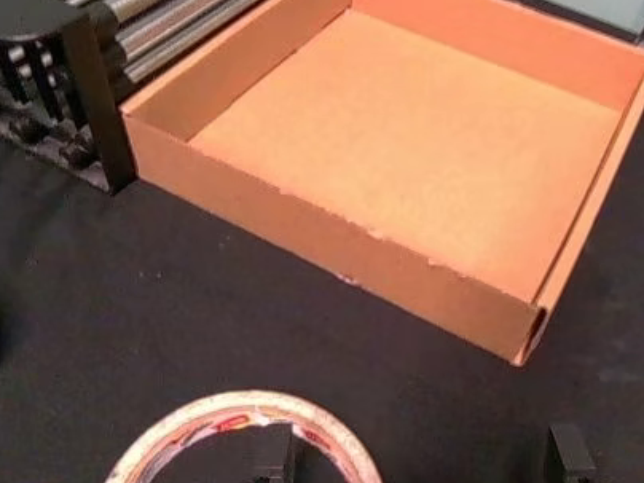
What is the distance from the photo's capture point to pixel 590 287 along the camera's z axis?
0.880 feet

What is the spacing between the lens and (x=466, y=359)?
0.803 feet

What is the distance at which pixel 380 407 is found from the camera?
232 millimetres

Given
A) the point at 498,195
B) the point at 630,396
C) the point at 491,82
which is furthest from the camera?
the point at 491,82

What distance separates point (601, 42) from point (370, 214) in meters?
0.169

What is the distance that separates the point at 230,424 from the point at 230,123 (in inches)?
6.64

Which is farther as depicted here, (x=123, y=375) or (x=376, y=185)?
(x=376, y=185)

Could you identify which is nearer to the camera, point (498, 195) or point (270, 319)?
point (270, 319)

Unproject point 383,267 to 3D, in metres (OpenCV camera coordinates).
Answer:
(0.025, 0.010, 0.248)

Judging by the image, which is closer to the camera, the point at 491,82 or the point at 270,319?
the point at 270,319

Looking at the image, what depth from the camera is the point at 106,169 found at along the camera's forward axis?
0.290 m

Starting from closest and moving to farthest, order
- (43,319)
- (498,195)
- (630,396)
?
(630,396) < (43,319) < (498,195)

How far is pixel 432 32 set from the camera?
15.54 inches

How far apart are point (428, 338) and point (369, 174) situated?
9.7 cm

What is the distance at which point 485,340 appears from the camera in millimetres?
243

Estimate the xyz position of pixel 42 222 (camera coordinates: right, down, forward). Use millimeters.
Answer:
(-122, -8, 293)

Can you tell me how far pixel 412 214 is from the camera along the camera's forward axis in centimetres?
29.5

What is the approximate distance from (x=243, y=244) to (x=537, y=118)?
183 millimetres

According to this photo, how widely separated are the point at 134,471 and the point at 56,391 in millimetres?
49

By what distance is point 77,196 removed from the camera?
304 mm

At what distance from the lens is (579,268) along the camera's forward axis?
275mm

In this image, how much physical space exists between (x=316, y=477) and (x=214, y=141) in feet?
0.596

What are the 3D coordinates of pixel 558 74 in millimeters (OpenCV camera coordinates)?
(141, -100, 361)
